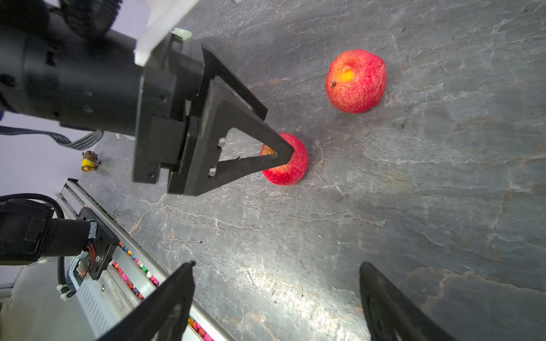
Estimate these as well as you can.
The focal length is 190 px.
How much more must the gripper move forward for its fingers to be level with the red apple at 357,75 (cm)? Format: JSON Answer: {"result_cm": 12.7}
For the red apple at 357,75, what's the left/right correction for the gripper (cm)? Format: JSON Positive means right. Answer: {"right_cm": 7.6}
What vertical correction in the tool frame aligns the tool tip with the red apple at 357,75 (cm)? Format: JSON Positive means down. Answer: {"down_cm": -7.7}
